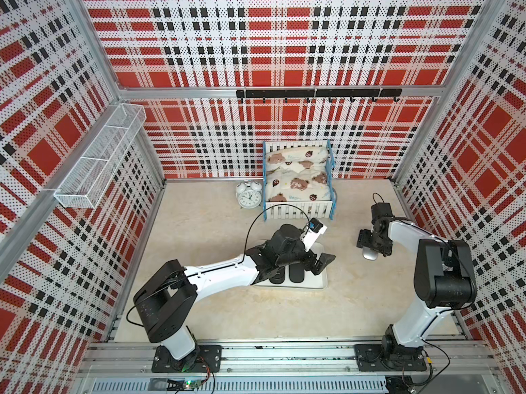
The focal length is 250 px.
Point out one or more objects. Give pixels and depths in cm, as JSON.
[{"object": "aluminium front rail", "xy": [473, 375], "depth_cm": 73.4}, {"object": "white alarm clock", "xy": [249, 195], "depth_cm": 106.9}]
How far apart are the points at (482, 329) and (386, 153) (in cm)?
74.7
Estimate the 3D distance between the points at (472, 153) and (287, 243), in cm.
69.9
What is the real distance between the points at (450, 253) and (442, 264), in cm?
6.0
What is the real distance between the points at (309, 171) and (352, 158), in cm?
23.3
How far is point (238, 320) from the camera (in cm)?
82.8
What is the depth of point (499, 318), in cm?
72.7
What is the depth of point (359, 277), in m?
0.923
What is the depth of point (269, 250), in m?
0.649
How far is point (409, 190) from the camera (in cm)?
119.3
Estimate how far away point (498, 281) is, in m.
0.730
